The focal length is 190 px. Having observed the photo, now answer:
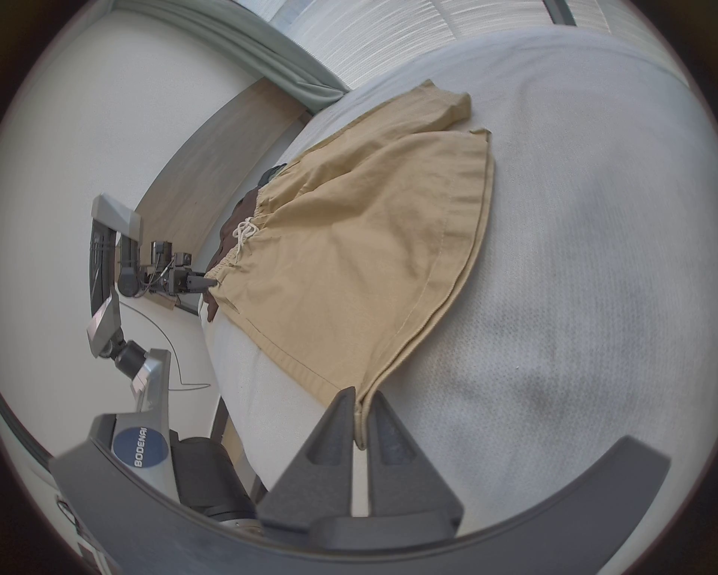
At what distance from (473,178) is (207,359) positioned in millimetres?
1326

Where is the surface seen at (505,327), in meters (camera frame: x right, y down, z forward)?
(0.067, 0.018, 0.075)

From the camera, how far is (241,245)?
0.35 metres

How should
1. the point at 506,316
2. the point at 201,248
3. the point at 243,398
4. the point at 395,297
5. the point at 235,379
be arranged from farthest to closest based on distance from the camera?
the point at 201,248 > the point at 235,379 > the point at 243,398 > the point at 395,297 > the point at 506,316

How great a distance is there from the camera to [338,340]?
13.4 centimetres

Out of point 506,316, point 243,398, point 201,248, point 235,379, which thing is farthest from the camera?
point 201,248

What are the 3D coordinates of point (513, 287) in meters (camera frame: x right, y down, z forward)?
(0.075, 0.000, 0.078)

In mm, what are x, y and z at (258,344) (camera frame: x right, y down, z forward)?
(-111, 62, 198)

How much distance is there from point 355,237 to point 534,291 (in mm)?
130

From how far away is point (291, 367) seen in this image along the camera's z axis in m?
0.15

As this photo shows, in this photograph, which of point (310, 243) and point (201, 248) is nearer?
point (310, 243)

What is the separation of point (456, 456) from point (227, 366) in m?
0.32

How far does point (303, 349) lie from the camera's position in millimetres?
152

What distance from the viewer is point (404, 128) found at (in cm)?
16.9

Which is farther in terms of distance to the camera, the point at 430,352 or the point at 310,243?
the point at 310,243

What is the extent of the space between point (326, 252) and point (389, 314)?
9.8 centimetres

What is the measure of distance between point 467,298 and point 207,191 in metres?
1.15

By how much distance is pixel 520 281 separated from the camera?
0.250ft

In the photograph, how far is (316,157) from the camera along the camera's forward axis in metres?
0.34

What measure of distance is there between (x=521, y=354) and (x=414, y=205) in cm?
10.6

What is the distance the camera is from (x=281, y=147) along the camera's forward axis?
983 mm

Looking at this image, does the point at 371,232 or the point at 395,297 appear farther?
the point at 371,232

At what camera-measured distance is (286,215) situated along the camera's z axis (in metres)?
0.26
